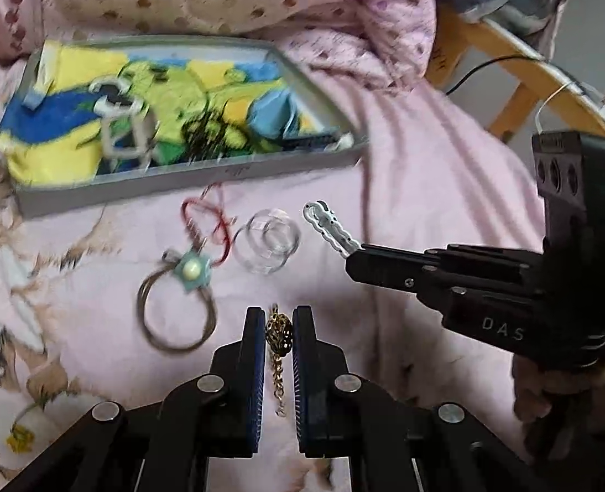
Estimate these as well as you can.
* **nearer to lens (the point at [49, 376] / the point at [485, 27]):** the point at [49, 376]
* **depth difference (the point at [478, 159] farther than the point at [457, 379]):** 0.223 m
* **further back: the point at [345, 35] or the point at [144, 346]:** the point at [345, 35]
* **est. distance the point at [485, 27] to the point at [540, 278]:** 0.597 m
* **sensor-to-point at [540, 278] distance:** 0.145 m
